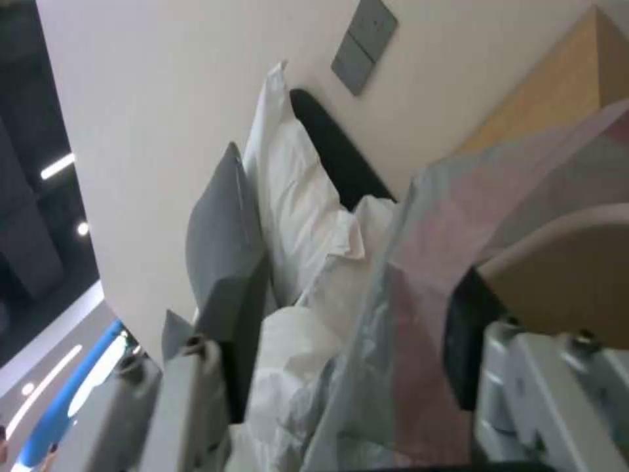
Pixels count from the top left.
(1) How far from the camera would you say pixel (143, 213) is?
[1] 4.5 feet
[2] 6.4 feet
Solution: [2]
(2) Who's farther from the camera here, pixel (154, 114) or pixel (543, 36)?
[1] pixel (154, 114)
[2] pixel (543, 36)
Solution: [1]
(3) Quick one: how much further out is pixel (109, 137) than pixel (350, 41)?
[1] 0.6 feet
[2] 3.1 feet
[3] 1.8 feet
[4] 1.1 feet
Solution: [2]
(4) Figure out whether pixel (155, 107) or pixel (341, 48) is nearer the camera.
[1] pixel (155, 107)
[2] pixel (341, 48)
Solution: [2]
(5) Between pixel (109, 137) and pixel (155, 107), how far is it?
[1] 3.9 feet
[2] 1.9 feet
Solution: [2]
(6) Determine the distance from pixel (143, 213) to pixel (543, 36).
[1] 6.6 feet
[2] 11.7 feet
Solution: [1]
